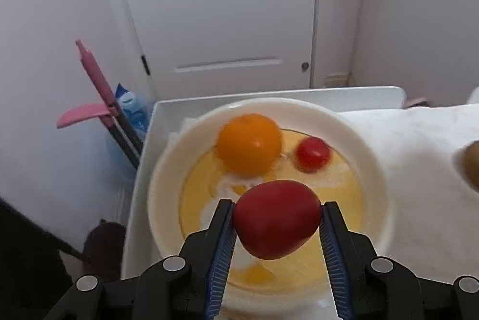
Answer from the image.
If the red fruit at (276, 215) were slid to the white bowl at (306, 118), which way would it move in the image, down or up?
Up
Imagine the robot picked up the red fruit at (276, 215) and placed it at the white bowl at (306, 118). Would it have moved the object closer to the camera or farther from the camera?
Farther
Estimate the width of the red fruit at (276, 215): is it below 21 millimeters? Yes or no?
No
